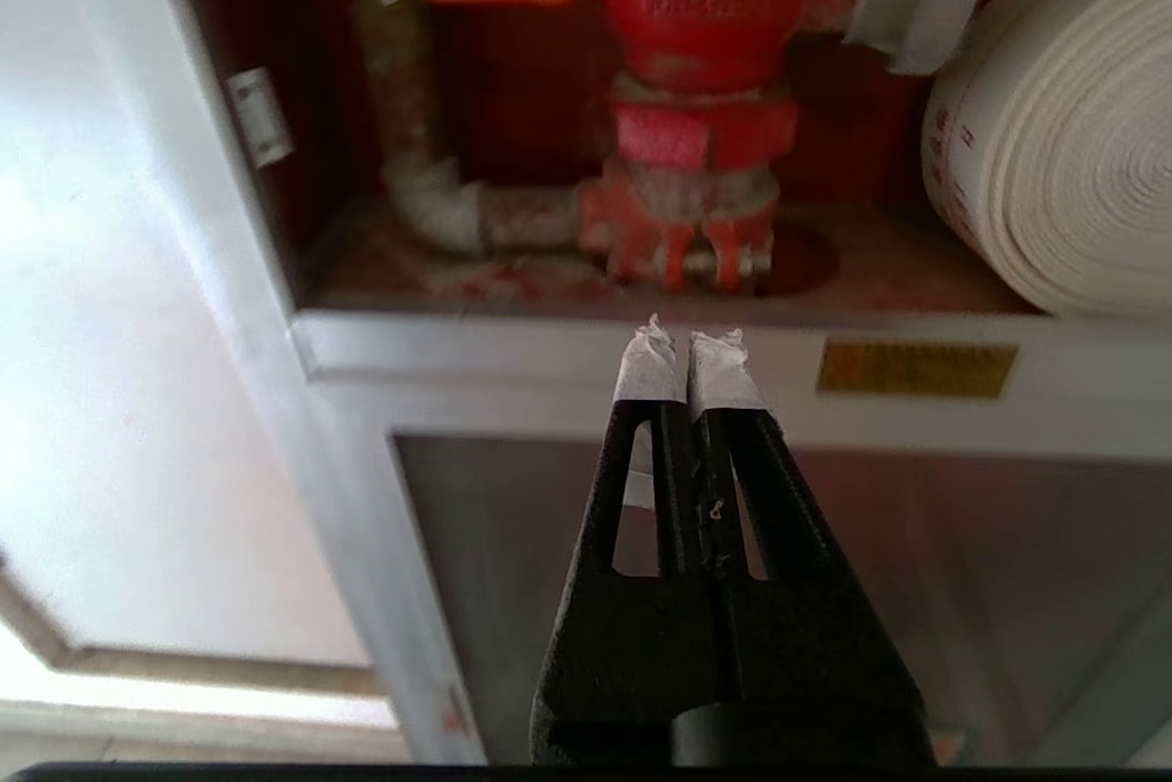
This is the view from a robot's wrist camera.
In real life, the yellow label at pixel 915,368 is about 9.3cm long.
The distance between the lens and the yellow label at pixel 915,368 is 36.1cm.
